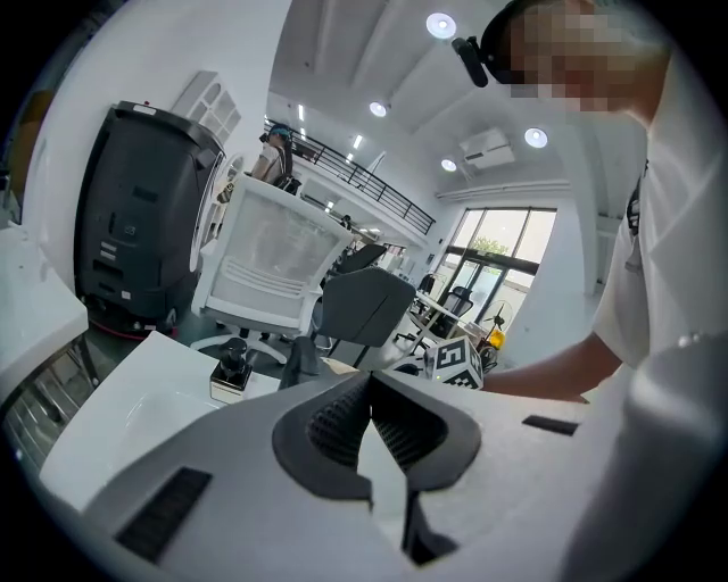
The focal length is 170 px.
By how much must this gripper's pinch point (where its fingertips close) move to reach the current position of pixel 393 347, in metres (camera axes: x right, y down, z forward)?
(0.331, 0.723, 1.992)

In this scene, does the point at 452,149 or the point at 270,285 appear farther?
the point at 452,149

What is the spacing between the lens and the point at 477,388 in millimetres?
219

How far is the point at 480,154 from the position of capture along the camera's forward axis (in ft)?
10.13

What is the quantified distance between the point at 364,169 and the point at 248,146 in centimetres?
372.1

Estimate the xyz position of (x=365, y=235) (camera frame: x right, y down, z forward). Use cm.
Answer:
(-2.6, -199.0, 658.5)

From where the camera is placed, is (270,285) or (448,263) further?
(448,263)

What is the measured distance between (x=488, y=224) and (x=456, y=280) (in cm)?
197.1

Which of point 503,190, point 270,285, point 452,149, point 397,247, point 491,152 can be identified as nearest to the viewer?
point 270,285

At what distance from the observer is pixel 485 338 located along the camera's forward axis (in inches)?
125.29

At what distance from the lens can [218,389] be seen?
221 millimetres

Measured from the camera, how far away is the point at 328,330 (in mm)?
755

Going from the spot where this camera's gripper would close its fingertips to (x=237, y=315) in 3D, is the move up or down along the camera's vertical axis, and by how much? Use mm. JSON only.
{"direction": "down", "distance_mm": 54}

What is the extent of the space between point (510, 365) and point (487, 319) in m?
1.16

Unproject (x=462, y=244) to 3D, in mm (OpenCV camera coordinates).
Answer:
(3042, -1318, 4964)

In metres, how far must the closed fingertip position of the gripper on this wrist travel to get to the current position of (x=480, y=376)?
0.23

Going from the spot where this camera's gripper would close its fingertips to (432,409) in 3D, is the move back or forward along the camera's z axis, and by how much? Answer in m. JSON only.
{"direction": "back", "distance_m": 0.055}

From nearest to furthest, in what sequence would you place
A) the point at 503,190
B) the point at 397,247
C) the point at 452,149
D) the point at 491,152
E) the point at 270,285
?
the point at 270,285 → the point at 491,152 → the point at 503,190 → the point at 452,149 → the point at 397,247

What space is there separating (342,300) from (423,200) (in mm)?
6337

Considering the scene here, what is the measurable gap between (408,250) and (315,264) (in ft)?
20.17

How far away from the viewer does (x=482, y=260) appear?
420.3 cm

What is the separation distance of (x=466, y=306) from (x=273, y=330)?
87.54 inches

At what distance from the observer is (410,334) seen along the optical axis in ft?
8.29

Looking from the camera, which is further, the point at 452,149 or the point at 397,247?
the point at 397,247

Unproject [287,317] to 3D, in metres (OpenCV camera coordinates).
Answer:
(-0.332, 0.132, 0.677)

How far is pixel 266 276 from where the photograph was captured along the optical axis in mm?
604

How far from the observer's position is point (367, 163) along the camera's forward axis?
4960 mm
